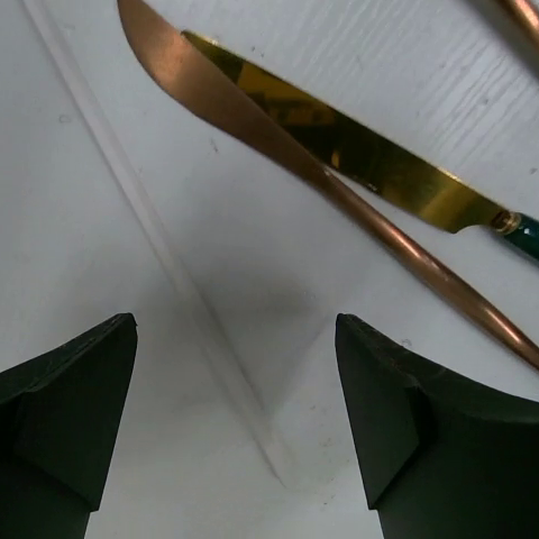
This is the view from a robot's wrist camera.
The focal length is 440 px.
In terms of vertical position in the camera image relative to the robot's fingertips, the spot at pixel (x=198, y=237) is further up.
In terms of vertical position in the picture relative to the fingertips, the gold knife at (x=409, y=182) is further up.
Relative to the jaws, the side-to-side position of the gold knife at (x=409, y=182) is 56mm right.
